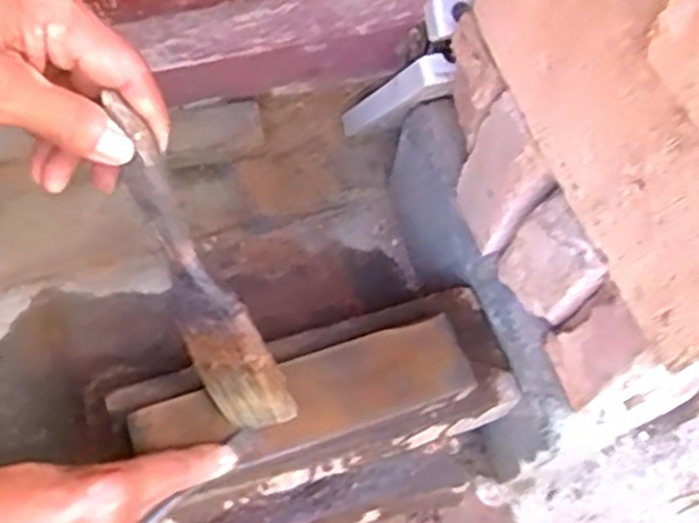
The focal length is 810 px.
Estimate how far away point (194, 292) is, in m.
0.404
